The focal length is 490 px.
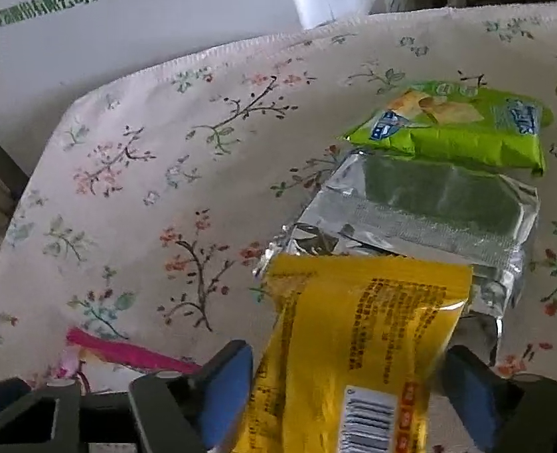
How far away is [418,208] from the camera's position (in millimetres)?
162

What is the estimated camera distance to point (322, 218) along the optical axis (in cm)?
17.0

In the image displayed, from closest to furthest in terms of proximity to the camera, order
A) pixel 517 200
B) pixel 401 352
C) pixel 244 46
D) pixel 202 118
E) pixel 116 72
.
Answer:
pixel 401 352
pixel 517 200
pixel 202 118
pixel 244 46
pixel 116 72

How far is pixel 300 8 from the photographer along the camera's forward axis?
0.280 meters

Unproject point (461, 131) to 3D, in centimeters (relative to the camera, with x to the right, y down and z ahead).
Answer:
(6.7, -3.6, 17.2)

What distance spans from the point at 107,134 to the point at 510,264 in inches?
9.75

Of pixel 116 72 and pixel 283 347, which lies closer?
pixel 283 347

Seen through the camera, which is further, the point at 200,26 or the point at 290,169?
the point at 200,26

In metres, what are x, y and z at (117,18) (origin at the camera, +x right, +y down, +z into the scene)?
(-0.123, -0.152, 0.330)

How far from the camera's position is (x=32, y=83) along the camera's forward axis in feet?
1.465

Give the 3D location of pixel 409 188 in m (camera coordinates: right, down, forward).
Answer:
(0.045, -0.013, 0.168)

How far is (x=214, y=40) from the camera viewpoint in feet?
1.054

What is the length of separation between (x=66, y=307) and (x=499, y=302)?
0.621 feet

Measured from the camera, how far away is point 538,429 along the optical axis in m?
0.064

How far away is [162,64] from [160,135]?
0.255ft

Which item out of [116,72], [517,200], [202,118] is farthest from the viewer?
[116,72]

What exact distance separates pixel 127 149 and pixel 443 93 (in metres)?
0.179

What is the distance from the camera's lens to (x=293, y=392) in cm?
13.9

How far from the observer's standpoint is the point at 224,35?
1.031ft

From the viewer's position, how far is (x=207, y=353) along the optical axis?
18.5 cm

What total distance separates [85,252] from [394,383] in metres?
0.173

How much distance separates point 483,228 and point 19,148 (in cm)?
62.1
